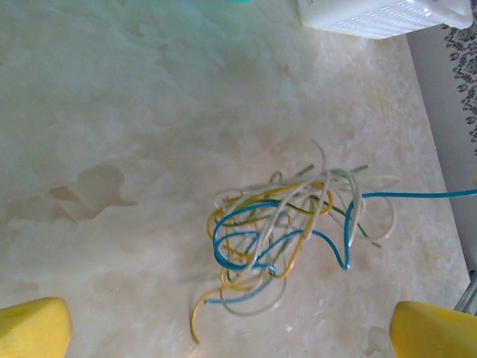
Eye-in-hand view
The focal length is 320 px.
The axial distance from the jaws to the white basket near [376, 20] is 30.1 centimeters.
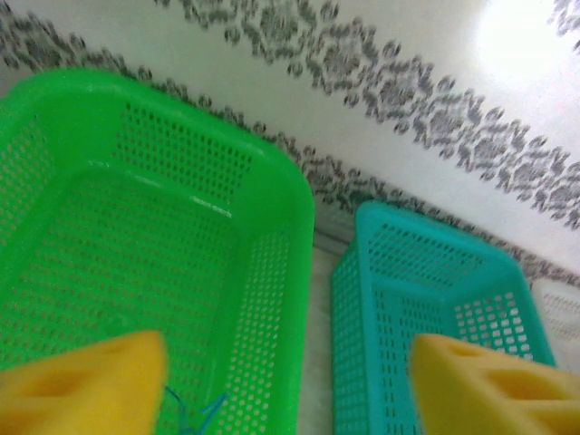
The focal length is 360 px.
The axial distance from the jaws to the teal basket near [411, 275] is 32.2 centimeters.
